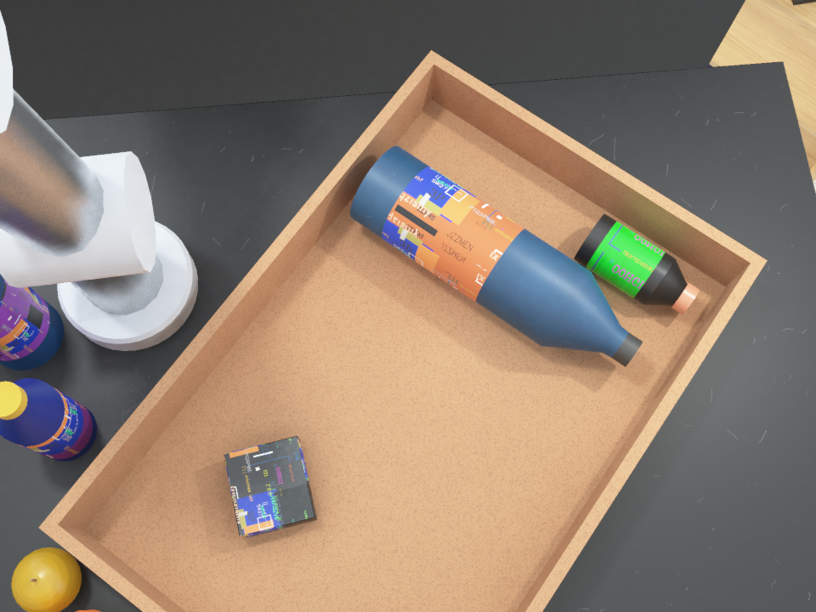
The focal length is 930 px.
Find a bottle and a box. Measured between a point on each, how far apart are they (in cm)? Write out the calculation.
Bottle: at (635, 266), depth ≈ 91.7 cm
Box: at (269, 487), depth ≈ 87.5 cm
Gap across the image ≈ 41.3 cm
Depth gap = 91.7 − 87.5 = 4.2 cm
Distance = √(gap across the image² + depth gap²) = √(41.3² + 4.2²) = 41.5 cm
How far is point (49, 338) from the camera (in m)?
0.92
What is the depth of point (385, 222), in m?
0.92
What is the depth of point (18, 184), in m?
0.60
